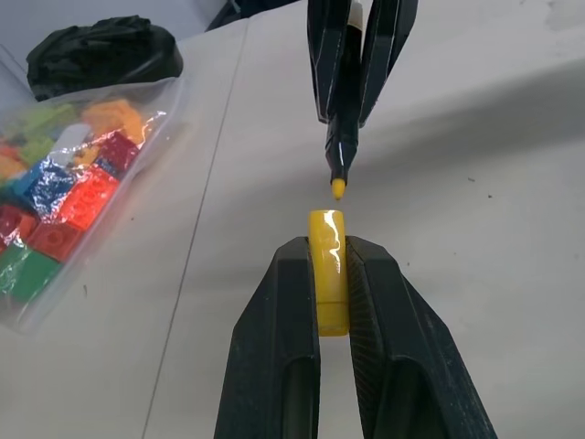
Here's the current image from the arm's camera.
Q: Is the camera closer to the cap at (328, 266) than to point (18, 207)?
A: Yes
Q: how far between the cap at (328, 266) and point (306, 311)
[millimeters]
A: About 26 millimeters.
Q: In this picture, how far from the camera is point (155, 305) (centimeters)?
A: Looks like 25.9 centimeters.
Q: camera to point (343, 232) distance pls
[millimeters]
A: It's roughly 96 millimeters from the lens.
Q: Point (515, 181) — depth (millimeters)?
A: 223 millimeters, roughly.
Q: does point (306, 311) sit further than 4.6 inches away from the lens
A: No
